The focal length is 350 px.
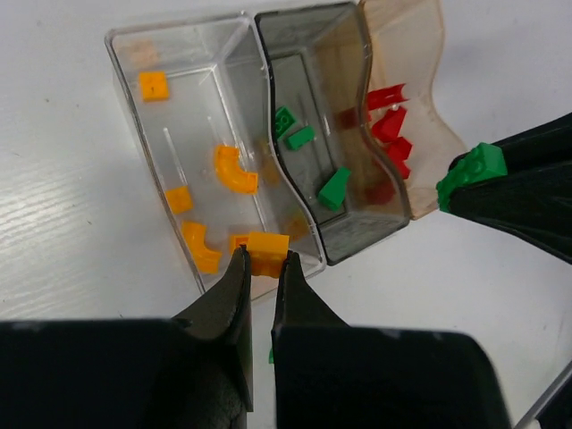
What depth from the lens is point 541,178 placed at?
12.9 centimetres

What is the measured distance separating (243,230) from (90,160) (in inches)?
4.45

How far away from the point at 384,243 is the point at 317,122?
0.133m

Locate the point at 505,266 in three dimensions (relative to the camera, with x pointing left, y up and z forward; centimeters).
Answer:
(-27.5, -6.2, 43.2)

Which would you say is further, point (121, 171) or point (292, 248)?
point (292, 248)

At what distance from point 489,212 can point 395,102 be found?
0.644ft

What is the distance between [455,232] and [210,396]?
1.254ft

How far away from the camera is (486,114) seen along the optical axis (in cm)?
40.1

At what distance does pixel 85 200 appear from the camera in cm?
21.9

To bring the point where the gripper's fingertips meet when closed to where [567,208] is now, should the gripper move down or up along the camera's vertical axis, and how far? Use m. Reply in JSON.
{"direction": "up", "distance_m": 0.021}

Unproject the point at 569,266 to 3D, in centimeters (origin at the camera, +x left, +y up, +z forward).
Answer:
(-41.9, -7.4, 50.8)

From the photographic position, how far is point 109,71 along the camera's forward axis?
222 mm

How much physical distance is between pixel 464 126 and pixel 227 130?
0.274 meters

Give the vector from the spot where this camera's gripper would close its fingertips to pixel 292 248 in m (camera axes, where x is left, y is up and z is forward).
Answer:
(-0.012, -0.006, 0.118)

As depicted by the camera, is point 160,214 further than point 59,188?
Yes

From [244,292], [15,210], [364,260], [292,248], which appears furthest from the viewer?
[364,260]

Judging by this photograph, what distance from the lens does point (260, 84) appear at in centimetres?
21.4

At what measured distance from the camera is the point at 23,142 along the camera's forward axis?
0.203 metres

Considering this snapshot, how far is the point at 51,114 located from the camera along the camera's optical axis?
209 mm

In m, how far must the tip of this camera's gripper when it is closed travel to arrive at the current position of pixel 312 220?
0.077

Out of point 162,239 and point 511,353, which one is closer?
point 162,239

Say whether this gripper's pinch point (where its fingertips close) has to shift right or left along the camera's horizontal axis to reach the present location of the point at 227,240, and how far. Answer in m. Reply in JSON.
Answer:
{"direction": "left", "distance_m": 0.037}

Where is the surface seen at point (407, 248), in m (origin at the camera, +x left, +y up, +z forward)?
(-0.123, -0.032, 0.352)

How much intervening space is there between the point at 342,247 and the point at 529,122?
36.2cm

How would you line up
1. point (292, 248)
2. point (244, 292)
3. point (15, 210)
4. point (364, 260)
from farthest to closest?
point (364, 260), point (292, 248), point (15, 210), point (244, 292)

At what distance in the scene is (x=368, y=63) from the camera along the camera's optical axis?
0.786 ft

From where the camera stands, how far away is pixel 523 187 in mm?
134
